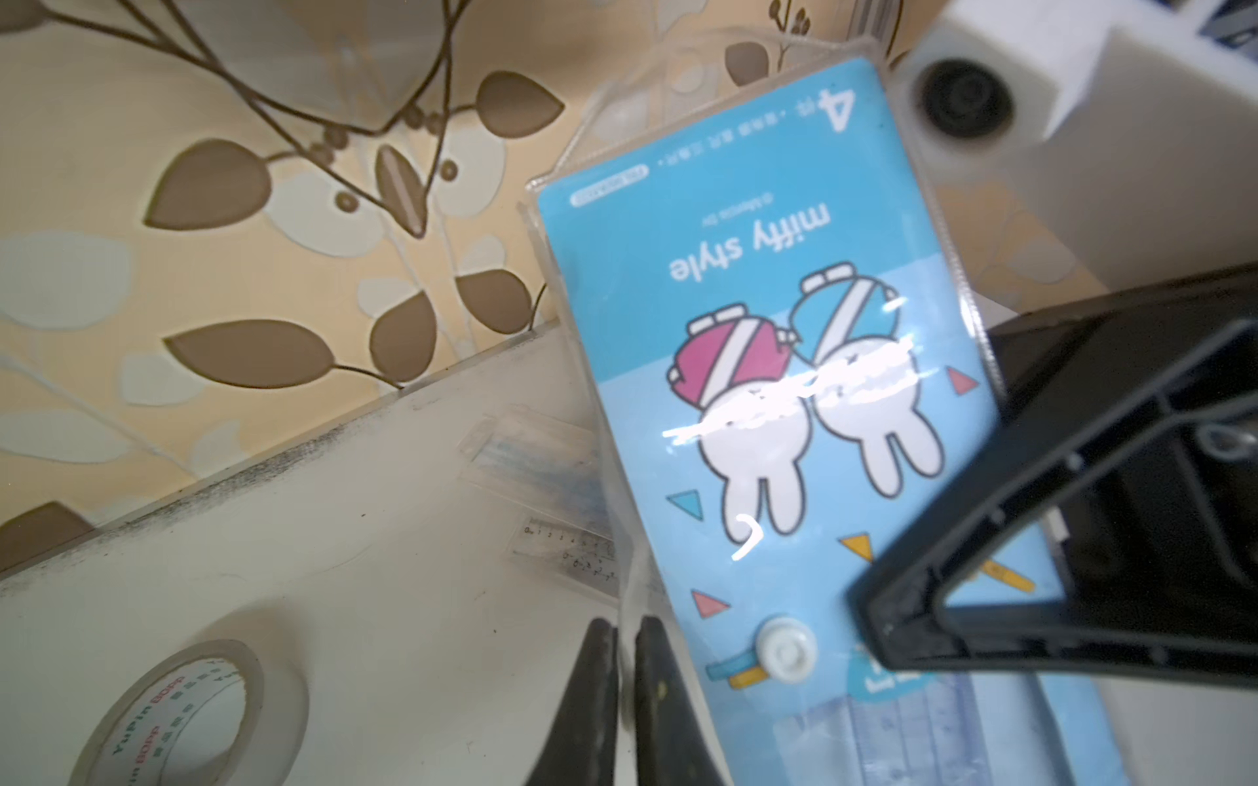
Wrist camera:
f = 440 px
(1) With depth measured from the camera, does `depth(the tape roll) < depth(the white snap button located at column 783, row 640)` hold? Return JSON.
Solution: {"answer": "no"}
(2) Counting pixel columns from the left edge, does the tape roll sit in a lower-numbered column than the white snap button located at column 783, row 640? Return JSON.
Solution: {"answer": "yes"}
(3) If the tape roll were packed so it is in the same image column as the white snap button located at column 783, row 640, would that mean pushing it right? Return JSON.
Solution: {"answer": "yes"}
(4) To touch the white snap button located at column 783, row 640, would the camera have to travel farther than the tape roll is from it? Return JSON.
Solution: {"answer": "no"}
